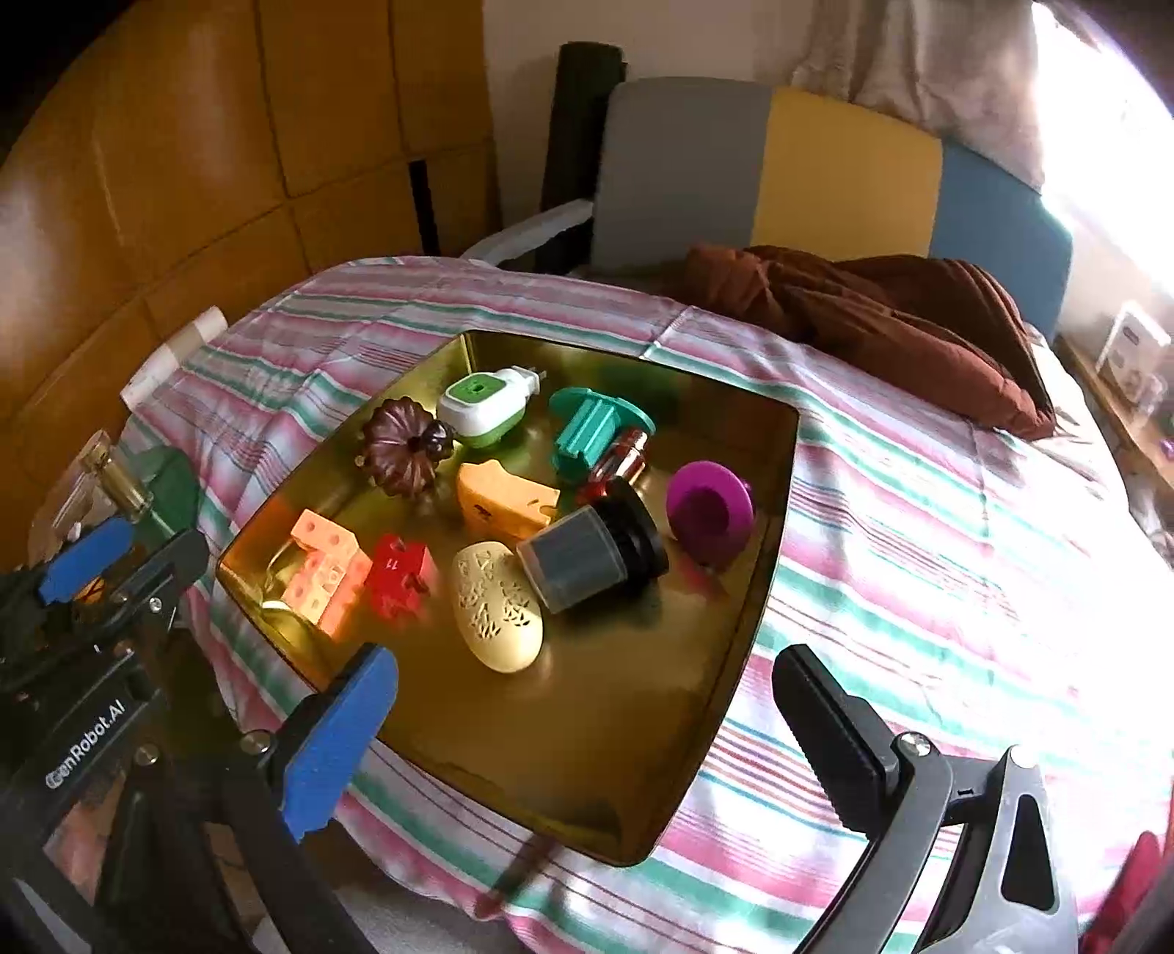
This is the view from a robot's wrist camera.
If I exchange the positions of the brown pumpkin and the purple disc, which way does the brown pumpkin travel in this photo, right or left? right
If the photo were mistakenly rotated 180 degrees and then flipped top-to-bottom, which side of centre would the orange cube block at pixel (327, 569) be on, right or left? right
To hold on to the brown pumpkin for as long as possible while panning, which way should the camera go, left or right? left
Slicing the image top to bottom at a point between the purple disc and the yellow cheese wedge, would the yellow cheese wedge be in the left or right half? left
Pushing the orange cube block at pixel (327, 569) leftward: does that bring it nearer the image centre? no
